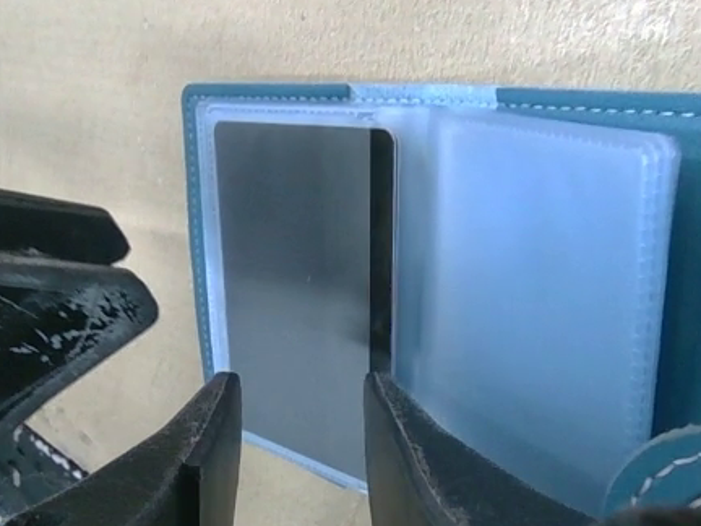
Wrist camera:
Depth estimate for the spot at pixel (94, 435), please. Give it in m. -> 0.282
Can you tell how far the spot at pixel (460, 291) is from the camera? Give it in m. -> 0.141
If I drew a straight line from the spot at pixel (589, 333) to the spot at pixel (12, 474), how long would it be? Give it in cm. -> 31.8
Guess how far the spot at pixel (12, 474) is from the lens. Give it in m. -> 0.338
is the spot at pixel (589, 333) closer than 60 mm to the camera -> No.
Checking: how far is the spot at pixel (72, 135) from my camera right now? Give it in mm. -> 241
